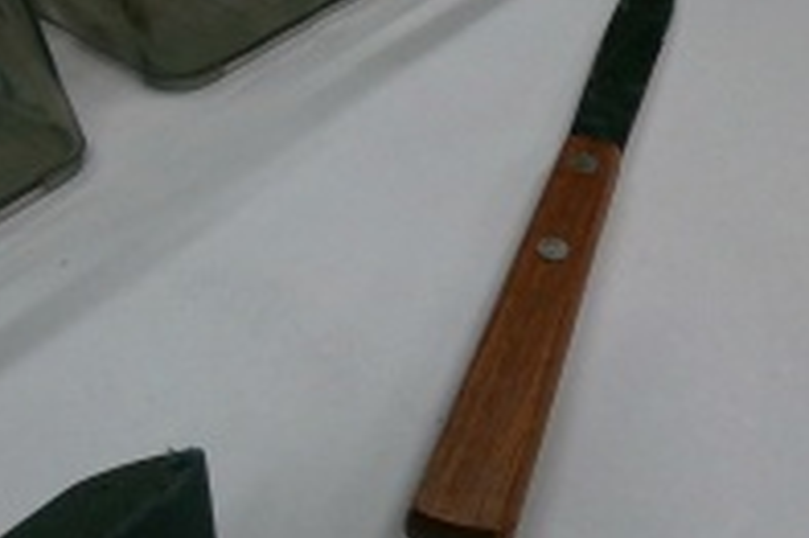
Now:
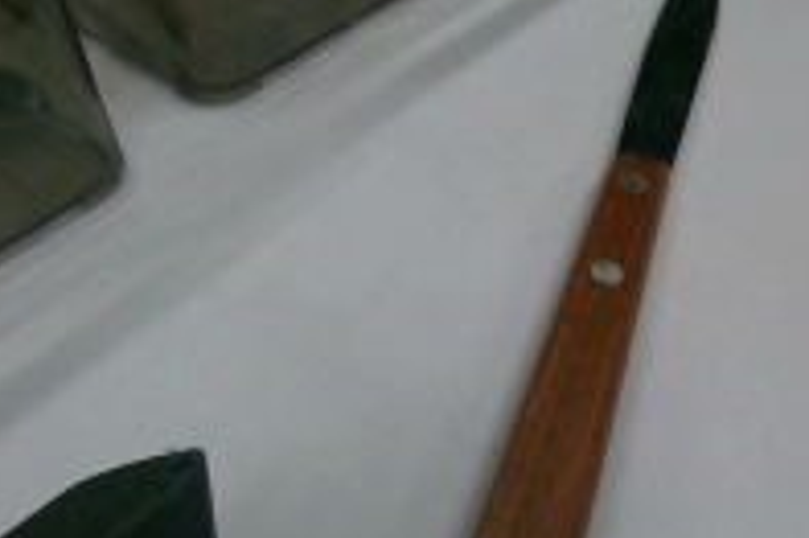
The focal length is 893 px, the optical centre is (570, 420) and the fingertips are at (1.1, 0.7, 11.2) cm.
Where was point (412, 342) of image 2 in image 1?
[363, 316]
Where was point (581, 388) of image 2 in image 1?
[523, 356]
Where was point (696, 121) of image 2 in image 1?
[649, 105]
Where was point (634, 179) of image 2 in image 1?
[583, 160]
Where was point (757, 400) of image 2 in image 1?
[702, 372]
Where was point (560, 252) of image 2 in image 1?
[511, 230]
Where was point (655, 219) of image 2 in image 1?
[604, 199]
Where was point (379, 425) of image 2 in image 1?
[329, 394]
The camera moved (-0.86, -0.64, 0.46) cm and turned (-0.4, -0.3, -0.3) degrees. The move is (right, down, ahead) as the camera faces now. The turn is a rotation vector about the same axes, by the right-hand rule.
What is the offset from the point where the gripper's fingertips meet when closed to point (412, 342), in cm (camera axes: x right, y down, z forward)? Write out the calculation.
In image 1: (363, 316)
Lens distortion: small
Corrected for the turn = (363, 316) rotated by (0.4, 0.3, 0.3) degrees = (368, 309)
Shift in x = 368 − 412 = -44 px
Pixels from centre = 368 − 570 = -202 px
Depth = (focal length × move right − pixels from centre × move ahead) ÷ shift = (893 × (-0.86) − (-202) × 0.46) ÷ (-44) = (-767.98 − (-92.92)) ÷ (-44) = -675.06 ÷ (-44) = 15.3 cm
Right of the camera = (x − centre x) × depth ÷ focal length = (412 − 570) × 15.3 ÷ 893 = -2.7 cm
Down from the camera = (y − centre y) × depth ÷ focal length = (342 − 420) × 15.3 ÷ 893 = -1.3 cm
Offset = (right, down, depth) − fingertips = (-2.7, -1.3, 15.3) − (1.1, 0.7, 11.2) = (-3.8, -2.0, 4.1) cm
Is that point where the fingertips would close? no
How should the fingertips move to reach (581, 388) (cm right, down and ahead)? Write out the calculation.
In image 1: (523, 356)
Lens distortion: small
Corrected for the turn = (523, 356) rotated by (0.4, 0.3, 0.3) degrees = (528, 350)
Shift in x = 528 − 581 = -53 px
Pixels from centre = 528 − 570 = -42 px
Depth = (focal length × move right − pixels from centre × move ahead) ÷ shift = (893 × (-0.86) − (-42) × 0.46) ÷ (-53) = (-767.98 − (-19.32)) ÷ (-53) = -748.66 ÷ (-53) = 14.1 cm
Right of the camera = (x − centre x) × depth ÷ focal length = (581 − 570) × 14.1 ÷ 893 = 0.2 cm
Down from the camera = (y − centre y) × depth ÷ focal length = (388 − 420) × 14.1 ÷ 893 = -0.5 cm
Offset = (right, down, depth) − fingertips = (0.2, -0.5, 14.1) − (1.1, 0.7, 11.2) = (-0.9, -1.2, 2.9) cm
Is that point where the fingertips would close? no
